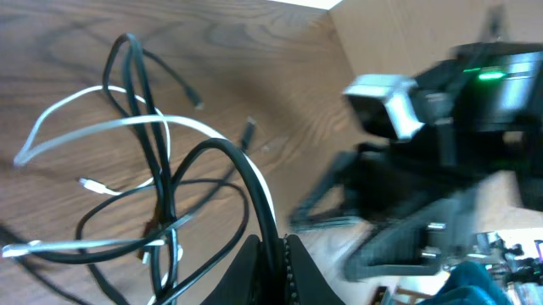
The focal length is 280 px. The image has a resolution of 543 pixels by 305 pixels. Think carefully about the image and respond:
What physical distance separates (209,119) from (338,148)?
0.384 meters

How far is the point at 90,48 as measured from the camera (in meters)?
0.328

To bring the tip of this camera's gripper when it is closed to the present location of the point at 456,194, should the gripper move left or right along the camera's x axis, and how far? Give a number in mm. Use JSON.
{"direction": "right", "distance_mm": 108}

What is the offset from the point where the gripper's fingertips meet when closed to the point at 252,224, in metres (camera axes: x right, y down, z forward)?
(-0.032, 0.081, 0.344)

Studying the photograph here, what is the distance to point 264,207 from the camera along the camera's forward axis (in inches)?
3.50

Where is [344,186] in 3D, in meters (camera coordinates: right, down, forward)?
(0.059, 0.028, 0.226)

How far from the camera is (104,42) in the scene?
13.47 inches

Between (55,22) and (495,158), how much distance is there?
0.452 metres

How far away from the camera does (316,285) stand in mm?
61

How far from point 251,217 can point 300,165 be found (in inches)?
6.88

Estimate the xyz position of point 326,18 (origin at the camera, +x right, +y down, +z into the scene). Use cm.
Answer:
(16.4, -41.9, 85.3)

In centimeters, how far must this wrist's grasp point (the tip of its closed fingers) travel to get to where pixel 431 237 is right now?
12.5

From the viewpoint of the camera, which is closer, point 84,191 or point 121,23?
point 84,191

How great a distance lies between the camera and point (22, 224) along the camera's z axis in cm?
24.8

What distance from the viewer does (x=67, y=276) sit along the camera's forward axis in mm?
261

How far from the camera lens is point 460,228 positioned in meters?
0.168

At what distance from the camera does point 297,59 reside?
66.7 cm

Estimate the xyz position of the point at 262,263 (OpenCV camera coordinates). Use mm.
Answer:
(-3, 32, 80)

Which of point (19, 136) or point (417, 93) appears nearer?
point (417, 93)

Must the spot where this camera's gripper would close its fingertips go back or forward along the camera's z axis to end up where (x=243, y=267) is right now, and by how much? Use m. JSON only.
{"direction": "back", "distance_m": 0.026}

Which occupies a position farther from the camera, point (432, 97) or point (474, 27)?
point (474, 27)

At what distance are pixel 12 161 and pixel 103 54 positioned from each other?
0.158 metres

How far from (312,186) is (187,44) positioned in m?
0.357

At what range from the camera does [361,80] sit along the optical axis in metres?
0.191

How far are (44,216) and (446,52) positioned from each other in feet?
2.921

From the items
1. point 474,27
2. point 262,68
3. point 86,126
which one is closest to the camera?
point 86,126

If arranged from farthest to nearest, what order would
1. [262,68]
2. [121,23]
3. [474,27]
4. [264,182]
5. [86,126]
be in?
[474,27], [262,68], [264,182], [121,23], [86,126]
